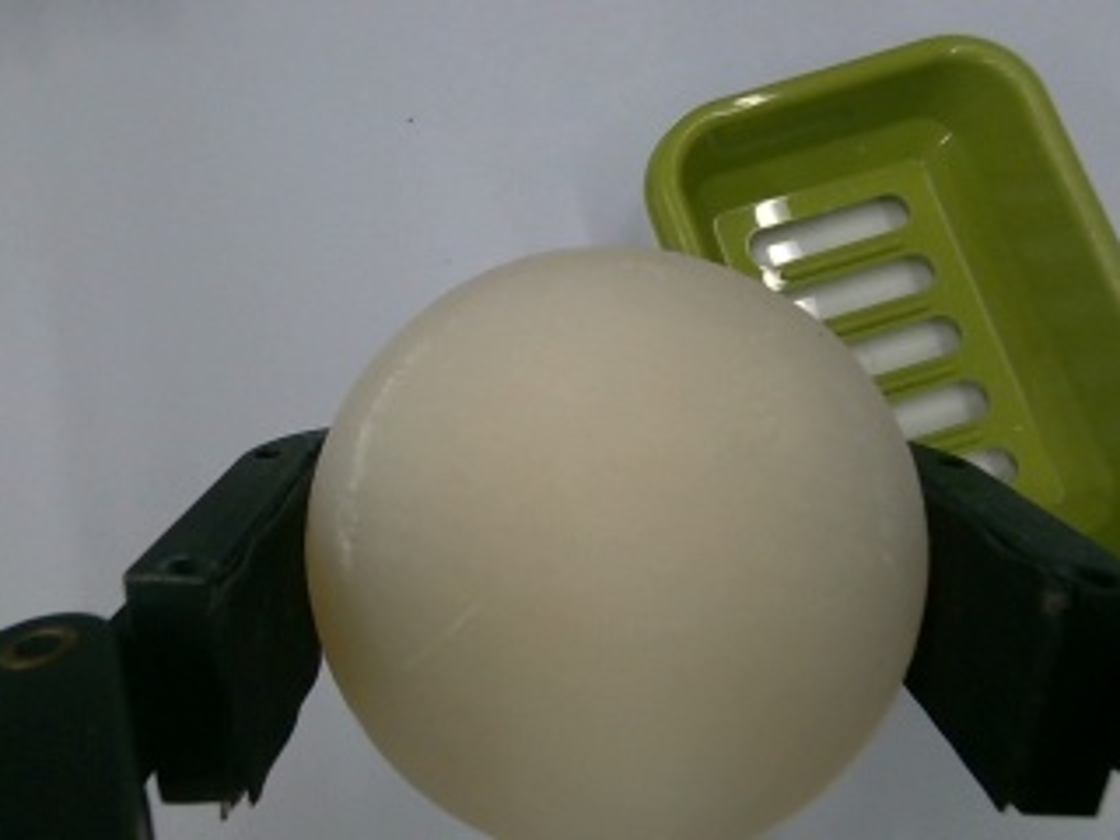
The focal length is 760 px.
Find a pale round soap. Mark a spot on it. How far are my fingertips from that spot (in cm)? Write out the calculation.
Where the fingertips would meet: pixel (580, 463), depth ≈ 11.2 cm
Pale round soap: pixel (617, 544), depth ≈ 7.2 cm
Ahead = object depth - fingertip depth = 7.2 - 11.2 = -4.0 cm
Right of the fingertips ≈ 0.0 cm
Down from the fingertips ≈ 0.5 cm
Total distance = sqrt(ahead^2 + right^2 + down^2) = sqrt((-4.0)^2 + 0.0^2 + 0.5^2) = 4.0 cm
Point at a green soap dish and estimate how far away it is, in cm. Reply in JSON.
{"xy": [873, 183], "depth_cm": 19.7}
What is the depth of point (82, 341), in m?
0.217
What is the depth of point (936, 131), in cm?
19.1
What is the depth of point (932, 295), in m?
0.192
